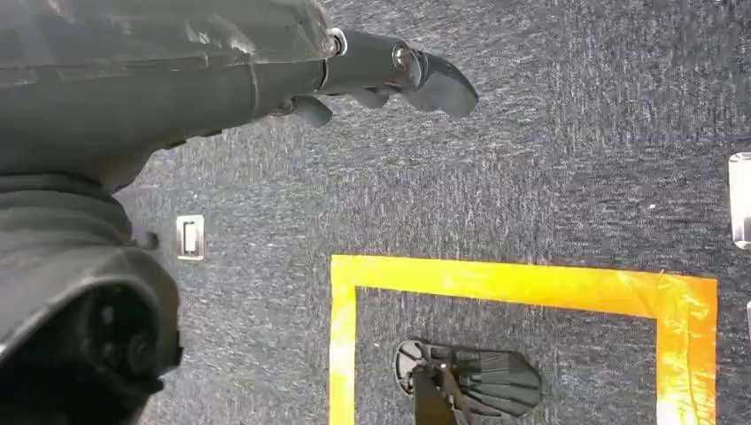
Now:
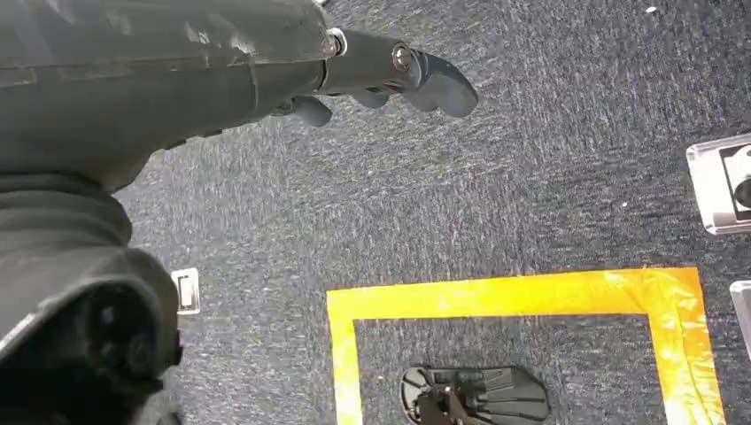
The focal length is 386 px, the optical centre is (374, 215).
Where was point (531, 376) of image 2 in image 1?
[528, 364]
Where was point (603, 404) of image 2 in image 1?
[595, 399]
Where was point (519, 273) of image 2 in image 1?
[530, 261]
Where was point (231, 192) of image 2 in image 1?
[244, 143]
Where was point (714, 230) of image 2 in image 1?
[742, 244]
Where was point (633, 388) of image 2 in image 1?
[628, 388]
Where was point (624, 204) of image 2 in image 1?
[652, 206]
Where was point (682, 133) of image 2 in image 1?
[729, 138]
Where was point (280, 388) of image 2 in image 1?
[276, 342]
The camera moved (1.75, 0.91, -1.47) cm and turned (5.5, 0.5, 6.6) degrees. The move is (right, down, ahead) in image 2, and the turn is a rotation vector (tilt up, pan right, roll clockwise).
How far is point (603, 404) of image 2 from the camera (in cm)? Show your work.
In image 1: (595, 399)
Lens distortion: small
Without the rotation = (595, 399) rotated by (-5.5, -0.5, -6.6) degrees = (624, 417)
Disparity in x = 624 - 603 = 21 px
Pixels from centre = 624 - 374 = 250 px
Depth = (focal length · move right - pixels from centre · move ahead) / disparity = (386 · 1.75 - 250 · (-1.47)) / 21 = (675.5 - (-367.5)) / 21 = 1043 / 21 = 49.7 cm
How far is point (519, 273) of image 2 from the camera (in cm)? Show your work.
In image 1: (530, 261)
Lens distortion: small
Without the rotation = (530, 261) rotated by (-5.5, -0.5, -6.6) degrees = (535, 280)
Disparity in x = 535 - 519 = 16 px
Pixels from centre = 535 - 374 = 161 px
Depth = (focal length · move right - pixels from centre · move ahead) / disparity = (386 · 1.75 - 161 · (-1.47)) / 16 = (675.5 - (-236.67)) / 16 = 912.17 / 16 = 57.0 cm
